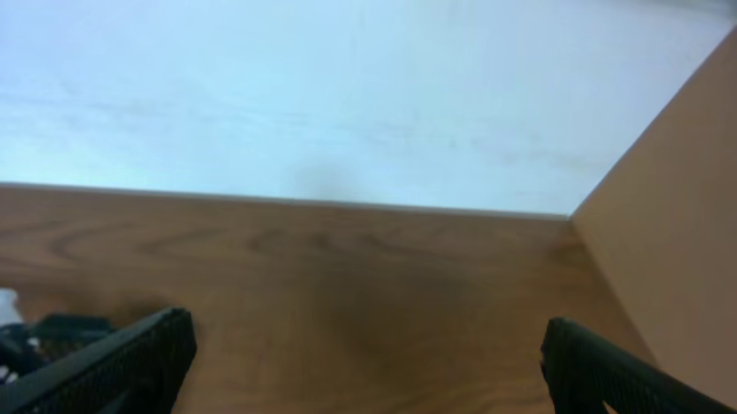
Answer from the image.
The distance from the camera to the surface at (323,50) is 444 mm.
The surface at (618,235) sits 599 mm from the camera.
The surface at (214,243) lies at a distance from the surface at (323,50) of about 300 mm.
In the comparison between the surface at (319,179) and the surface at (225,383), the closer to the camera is the surface at (225,383).
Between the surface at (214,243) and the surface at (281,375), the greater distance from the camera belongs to the surface at (214,243).
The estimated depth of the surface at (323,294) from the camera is 498 mm.
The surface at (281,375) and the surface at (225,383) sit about 60 mm from each other.
